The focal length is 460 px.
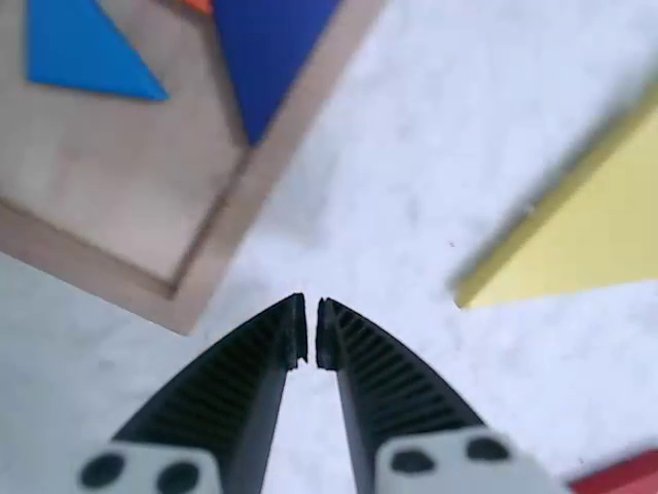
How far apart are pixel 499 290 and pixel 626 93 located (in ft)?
0.206

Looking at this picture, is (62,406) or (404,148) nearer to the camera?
(404,148)

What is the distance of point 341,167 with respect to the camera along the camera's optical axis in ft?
0.433

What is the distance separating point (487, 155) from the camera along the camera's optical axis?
0.427 feet

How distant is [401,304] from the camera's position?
0.147 m

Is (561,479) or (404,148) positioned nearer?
(404,148)

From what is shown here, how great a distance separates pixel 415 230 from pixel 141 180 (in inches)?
3.18

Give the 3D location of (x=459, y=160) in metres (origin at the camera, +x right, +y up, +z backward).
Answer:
(0.033, 0.025, -0.131)

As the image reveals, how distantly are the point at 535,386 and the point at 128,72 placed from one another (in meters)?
0.155

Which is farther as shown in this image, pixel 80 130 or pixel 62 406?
pixel 62 406

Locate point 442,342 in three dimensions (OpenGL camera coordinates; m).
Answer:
(0.033, -0.031, -0.151)

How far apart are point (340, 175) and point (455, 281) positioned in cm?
4.9

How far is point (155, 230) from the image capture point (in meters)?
0.138

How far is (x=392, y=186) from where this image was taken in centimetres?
13.4

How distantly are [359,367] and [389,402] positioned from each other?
0.038 ft

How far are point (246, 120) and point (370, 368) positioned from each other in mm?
70

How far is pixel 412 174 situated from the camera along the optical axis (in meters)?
0.132

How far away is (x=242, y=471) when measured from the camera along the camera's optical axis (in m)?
0.080

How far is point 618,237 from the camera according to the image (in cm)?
13.1

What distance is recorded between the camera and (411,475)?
0.070m

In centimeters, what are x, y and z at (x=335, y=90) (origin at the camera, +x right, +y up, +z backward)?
(-0.1, 4.2, -12.4)
